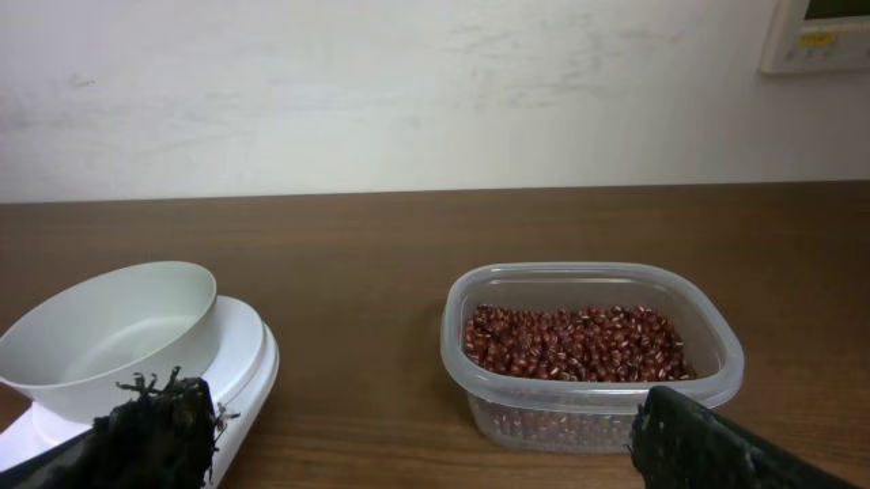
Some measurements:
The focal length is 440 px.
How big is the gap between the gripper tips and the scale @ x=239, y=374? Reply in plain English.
roughly 0.239 m

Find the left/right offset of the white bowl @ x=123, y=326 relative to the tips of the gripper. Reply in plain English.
Best guess: 0.229 m to the left.

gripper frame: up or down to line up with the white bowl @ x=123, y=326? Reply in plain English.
Shift down.

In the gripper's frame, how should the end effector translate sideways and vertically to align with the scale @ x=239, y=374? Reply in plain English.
Go 0.128 m to the left and 0.128 m down.

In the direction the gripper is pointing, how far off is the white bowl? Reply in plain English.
Still 0.195 m.

